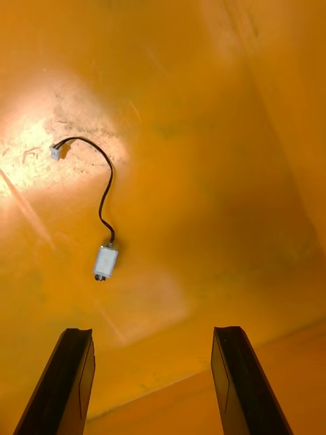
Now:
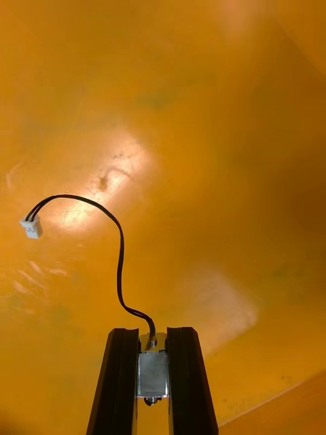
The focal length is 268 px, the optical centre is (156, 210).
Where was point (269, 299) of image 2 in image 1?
[206, 300]
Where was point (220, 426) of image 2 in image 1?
[145, 394]
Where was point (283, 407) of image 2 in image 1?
[196, 382]
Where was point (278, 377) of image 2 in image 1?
[197, 360]
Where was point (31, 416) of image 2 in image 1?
out of view
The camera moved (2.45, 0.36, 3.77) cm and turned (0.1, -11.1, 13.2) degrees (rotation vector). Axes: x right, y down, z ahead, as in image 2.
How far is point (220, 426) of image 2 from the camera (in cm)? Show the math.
Same point in image 1: (145, 394)
Lens distortion: small
Corrected for the turn = (145, 394) rotated by (-0.1, 11.1, -13.2) degrees = (241, 391)
Parallax in y = 391 - 426 = -35 px
Pixels from centre = 391 - 210 = 181 px
Depth = (focal length * move down - pixels from centre * move ahead) / parallax = (268 * 0.36 - 181 * 3.77) / (-35) = (96.48 - 682.37) / (-35) = -585.89 / (-35) = 16.7 cm
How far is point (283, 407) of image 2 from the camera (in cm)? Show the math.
Same point in image 1: (196, 382)
Lens distortion: small
Corrected for the turn = (196, 382) rotated by (-0.1, 11.1, -13.2) degrees = (293, 373)
Parallax in y = 373 - 407 = -34 px
Pixels from centre = 373 - 210 = 163 px
Depth = (focal length * move down - pixels from centre * move ahead) / parallax = (268 * 0.36 - 163 * 3.77) / (-34) = (96.48 - 614.51) / (-34) = -518.03 / (-34) = 15.2 cm
